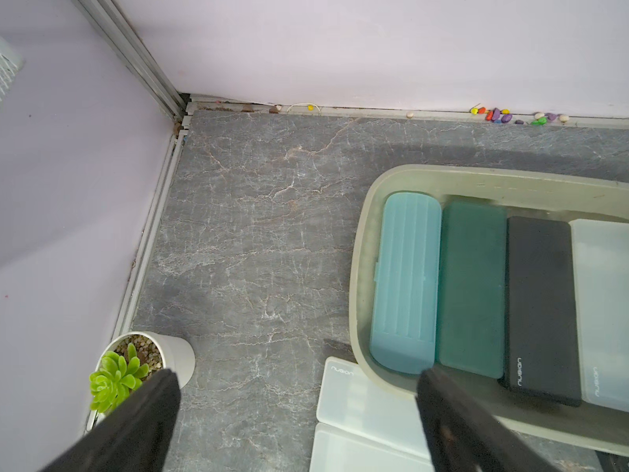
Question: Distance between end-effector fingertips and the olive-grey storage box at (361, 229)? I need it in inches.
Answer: ~10.1 inches.

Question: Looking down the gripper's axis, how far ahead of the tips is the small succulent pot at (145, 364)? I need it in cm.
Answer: ~13.9 centimeters.

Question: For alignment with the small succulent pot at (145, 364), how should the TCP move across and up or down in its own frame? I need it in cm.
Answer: Left by 16.4 centimeters; down by 16.8 centimeters.

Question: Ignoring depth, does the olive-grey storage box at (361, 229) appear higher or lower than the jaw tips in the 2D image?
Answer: Higher.

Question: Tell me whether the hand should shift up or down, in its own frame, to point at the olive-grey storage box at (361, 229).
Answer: Down.

